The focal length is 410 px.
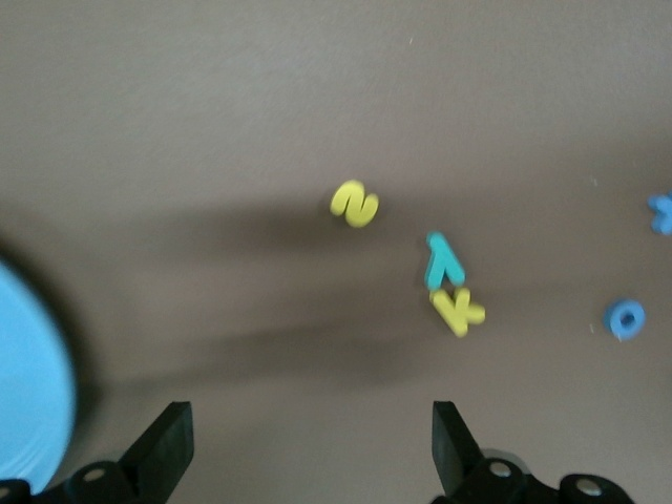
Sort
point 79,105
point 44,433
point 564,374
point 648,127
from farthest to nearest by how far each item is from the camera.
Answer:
1. point 564,374
2. point 648,127
3. point 44,433
4. point 79,105

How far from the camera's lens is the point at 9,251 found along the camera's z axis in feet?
0.68

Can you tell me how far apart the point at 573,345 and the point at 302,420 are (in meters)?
0.19

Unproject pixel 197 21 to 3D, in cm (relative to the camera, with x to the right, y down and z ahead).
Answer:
(-6.9, -11.4, 19.6)

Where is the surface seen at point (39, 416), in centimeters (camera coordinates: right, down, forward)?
(-16.2, 8.6, 21.7)

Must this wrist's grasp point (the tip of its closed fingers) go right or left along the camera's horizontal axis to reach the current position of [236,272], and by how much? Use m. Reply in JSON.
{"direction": "left", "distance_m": 0.047}

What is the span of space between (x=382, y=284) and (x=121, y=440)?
18.3 centimetres

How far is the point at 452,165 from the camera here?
0.23 metres

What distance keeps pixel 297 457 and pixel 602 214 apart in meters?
0.25

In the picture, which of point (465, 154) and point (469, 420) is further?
point (469, 420)

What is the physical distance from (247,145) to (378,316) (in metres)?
0.12

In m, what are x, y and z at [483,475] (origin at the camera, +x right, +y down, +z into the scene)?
(0.037, 0.055, 0.102)

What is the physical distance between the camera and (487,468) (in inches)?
4.12

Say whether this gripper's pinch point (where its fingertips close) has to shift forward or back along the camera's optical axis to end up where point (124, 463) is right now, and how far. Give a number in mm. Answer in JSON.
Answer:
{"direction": "back", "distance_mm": 51}

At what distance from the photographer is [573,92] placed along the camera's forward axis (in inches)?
9.08

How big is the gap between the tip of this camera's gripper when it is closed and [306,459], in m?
0.12

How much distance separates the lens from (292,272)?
233 millimetres

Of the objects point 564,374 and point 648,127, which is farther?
point 564,374

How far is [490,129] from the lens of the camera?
0.23 metres

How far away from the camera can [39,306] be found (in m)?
0.22

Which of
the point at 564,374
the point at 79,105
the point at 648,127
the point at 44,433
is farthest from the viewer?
the point at 564,374

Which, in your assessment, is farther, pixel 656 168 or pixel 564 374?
pixel 564 374

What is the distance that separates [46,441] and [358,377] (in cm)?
17.6

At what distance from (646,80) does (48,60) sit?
0.32 metres

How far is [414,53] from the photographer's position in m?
0.21

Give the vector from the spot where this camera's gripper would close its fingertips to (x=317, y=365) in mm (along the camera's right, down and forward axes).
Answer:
(-3, 5, 86)

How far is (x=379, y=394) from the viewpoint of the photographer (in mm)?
261
